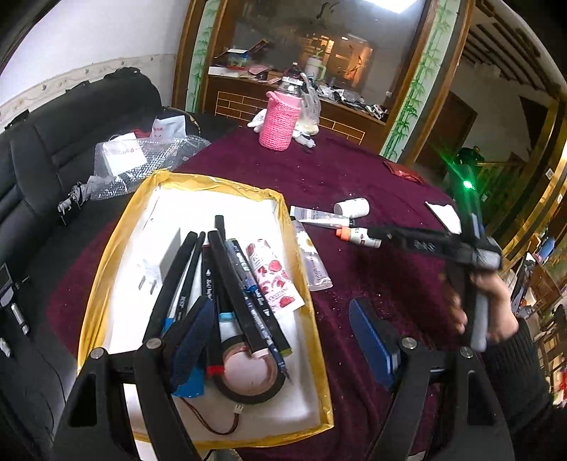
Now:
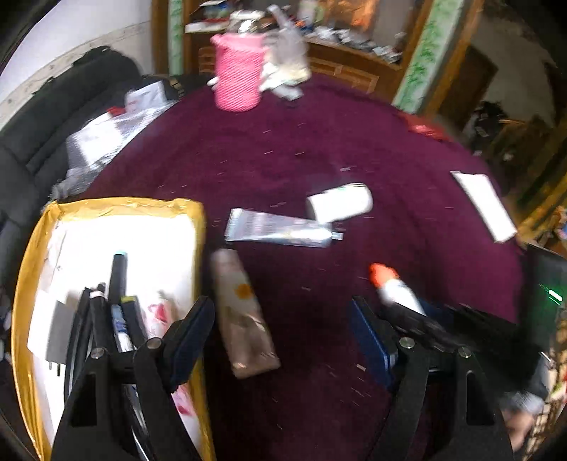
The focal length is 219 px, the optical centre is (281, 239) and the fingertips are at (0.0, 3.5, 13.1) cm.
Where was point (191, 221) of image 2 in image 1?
[277, 202]
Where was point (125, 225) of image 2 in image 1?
[223, 199]
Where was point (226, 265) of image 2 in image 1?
[298, 227]
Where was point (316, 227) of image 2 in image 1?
[343, 217]
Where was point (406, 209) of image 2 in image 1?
[392, 220]
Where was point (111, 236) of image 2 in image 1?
[210, 204]
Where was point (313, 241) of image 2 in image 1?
[342, 225]
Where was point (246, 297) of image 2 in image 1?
[311, 246]
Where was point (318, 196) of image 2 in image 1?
[342, 203]
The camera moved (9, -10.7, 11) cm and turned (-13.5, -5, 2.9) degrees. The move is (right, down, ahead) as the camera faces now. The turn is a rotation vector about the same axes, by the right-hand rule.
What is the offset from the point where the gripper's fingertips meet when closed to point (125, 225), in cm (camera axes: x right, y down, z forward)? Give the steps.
Match in image 1: (223, 199)
Lens distortion: too large to triangulate
Estimated depth: about 17.1 cm
Right of the camera: about -15.0 cm
Down from the camera: about -1.3 cm
Offset = (right, down, depth) - fingertips = (-15.0, -1.3, 17.1) - (0.0, 3.5, 13.1) = (-15.0, -4.8, 4.0) cm
Between the fingers? no
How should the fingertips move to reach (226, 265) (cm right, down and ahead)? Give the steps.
Match in image 1: (298, 227)
Lens distortion: small
Corrected for the turn = (298, 227) rotated by (13.5, 5, -2.9) degrees = (317, 172)
Parallax in y = 172 - 265 = -93 px
Pixels from centre = 172 - 239 = -67 px
Depth = (focal length * move down - pixels from centre * move ahead) / parallax = (219 * (-10.7) - (-67) * 11) / (-93) = (-2343.3 - (-737)) / (-93) = -1606.3 / (-93) = 17.3 cm
Right of the camera = (x - centre x) * depth / focal length = (226 - 281) * 17.3 / 219 = -4.3 cm
Down from the camera = (y - centre y) * depth / focal length = (265 - 239) * 17.3 / 219 = 2.1 cm
Offset = (right, down, depth) - fingertips = (-4.3, 2.1, 17.3) - (0.0, 3.5, 13.1) = (-4.3, -1.4, 4.2) cm
Between the fingers? no
